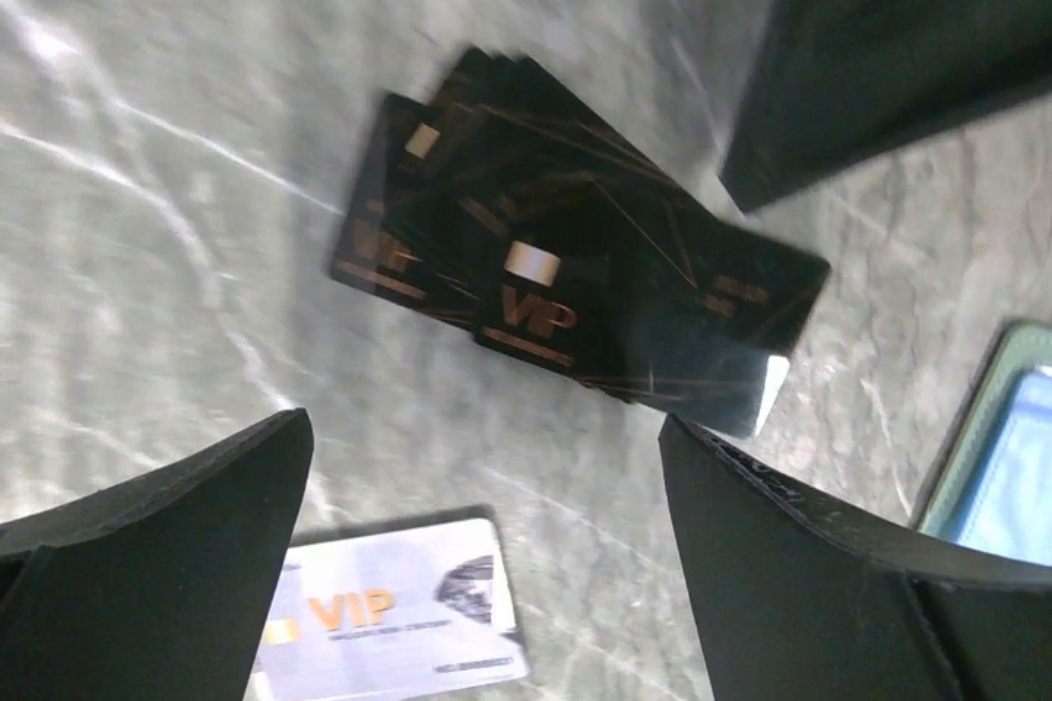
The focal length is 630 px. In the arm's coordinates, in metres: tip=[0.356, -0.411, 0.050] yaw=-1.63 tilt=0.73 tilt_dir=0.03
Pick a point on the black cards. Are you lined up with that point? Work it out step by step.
Black cards: at (579, 300)
Spot straight below the gripper: (498, 394)
Offset right in the picture ~ 0.022 m
Offset up in the picture ~ 0.028 m
Picture right, in the arm's axes = (cos(yaw), sin(yaw)) = (cos(-1.63), sin(-1.63)) = (-0.059, -0.998)
Picture up, in the arm's axes = (-sin(yaw), cos(yaw)) = (0.998, -0.059)
Move = offset right * picture right + offset up * picture up = 0.022 * (-0.059, -0.998) + 0.028 * (0.998, -0.059) = (0.027, -0.024) m
Target = tip + move = (0.356, -0.411) + (0.027, -0.024) = (0.383, -0.435) m
Length of the move = sqrt(0.027**2 + (-0.024)**2) = 0.036 m
Lined up (within 0.02 m)? 0.036 >= 0.02, so no
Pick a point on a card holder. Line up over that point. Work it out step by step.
Card holder: at (1046, 454)
Spot straight below the gripper: (498, 394)
Offset right in the picture ~ 0.150 m
Offset up in the picture ~ -0.011 m
Picture right, in the arm's axes = (cos(yaw), sin(yaw)) = (cos(-1.63), sin(-1.63)) = (-0.059, -0.998)
Picture up, in the arm's axes = (-sin(yaw), cos(yaw)) = (0.998, -0.059)
Move = offset right * picture right + offset up * picture up = 0.150 * (-0.059, -0.998) + (-0.011) * (0.998, -0.059) = (-0.020, -0.149) m
Target = tip + move = (0.356, -0.411) + (-0.020, -0.149) = (0.336, -0.560) m
Length of the move = sqrt((-0.020)**2 + (-0.149)**2) = 0.150 m
Lined up before the move (within 0.02 m)? 0.150 >= 0.02, so no
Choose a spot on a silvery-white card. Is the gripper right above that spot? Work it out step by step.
Silvery-white card: at (395, 621)
Spot straight below the gripper: (498, 394)
Offset right in the picture ~ -0.032 m
Offset up in the picture ~ -0.073 m
Picture right, in the arm's axes = (cos(yaw), sin(yaw)) = (cos(-1.63), sin(-1.63)) = (-0.059, -0.998)
Picture up, in the arm's axes = (-sin(yaw), cos(yaw)) = (0.998, -0.059)
Move = offset right * picture right + offset up * picture up = -0.032 * (-0.059, -0.998) + (-0.073) * (0.998, -0.059) = (-0.071, 0.036) m
Target = tip + move = (0.356, -0.411) + (-0.071, 0.036) = (0.285, -0.375) m
Length of the move = sqrt((-0.071)**2 + 0.036**2) = 0.080 m
Lined up (within 0.02 m)? 0.080 >= 0.02, so no
